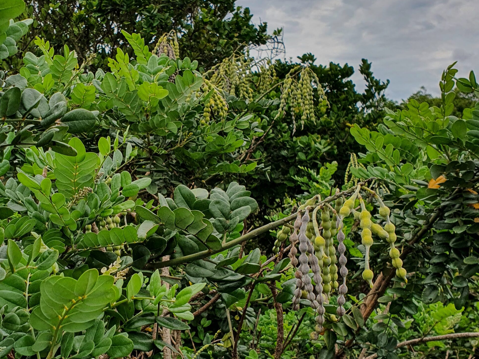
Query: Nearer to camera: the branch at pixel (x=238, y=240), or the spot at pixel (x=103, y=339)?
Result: spot at pixel (x=103, y=339)
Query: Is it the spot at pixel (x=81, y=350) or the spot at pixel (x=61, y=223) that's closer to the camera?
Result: spot at pixel (x=81, y=350)
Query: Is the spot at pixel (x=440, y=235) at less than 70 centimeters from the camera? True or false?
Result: False
